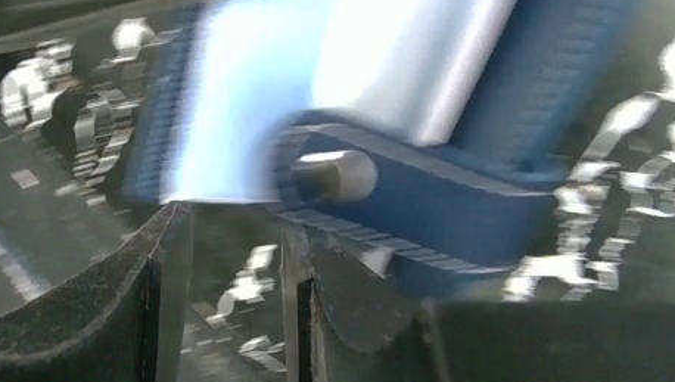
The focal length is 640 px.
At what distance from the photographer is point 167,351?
11.0 centimetres

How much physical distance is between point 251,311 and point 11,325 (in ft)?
0.589

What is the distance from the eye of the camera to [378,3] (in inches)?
5.66

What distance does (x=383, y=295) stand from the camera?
0.294 ft

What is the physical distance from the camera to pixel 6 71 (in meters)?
0.278

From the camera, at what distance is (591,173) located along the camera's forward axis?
0.187 meters

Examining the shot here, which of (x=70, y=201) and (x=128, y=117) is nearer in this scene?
(x=128, y=117)

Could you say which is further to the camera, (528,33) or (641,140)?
(641,140)

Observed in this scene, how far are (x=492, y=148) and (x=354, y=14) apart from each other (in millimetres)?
47

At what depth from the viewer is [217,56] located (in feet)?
0.497

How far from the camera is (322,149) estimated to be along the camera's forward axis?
147 millimetres

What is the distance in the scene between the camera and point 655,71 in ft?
0.569

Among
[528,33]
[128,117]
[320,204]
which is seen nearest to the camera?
[528,33]

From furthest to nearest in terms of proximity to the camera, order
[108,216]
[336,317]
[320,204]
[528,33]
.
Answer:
[108,216] → [320,204] → [528,33] → [336,317]

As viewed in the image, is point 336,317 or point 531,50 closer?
point 336,317

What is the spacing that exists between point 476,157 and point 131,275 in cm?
6.9

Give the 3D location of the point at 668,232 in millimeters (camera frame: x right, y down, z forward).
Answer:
(88, 11, 183)

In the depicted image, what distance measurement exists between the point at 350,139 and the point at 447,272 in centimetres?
3.6

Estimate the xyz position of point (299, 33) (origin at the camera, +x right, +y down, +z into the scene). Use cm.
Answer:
(-0.9, -3.8, 15.0)

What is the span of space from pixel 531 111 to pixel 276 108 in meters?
0.061

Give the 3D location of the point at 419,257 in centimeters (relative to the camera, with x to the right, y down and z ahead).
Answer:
(1.6, 1.3, 13.7)

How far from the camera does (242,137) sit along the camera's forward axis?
0.520 feet
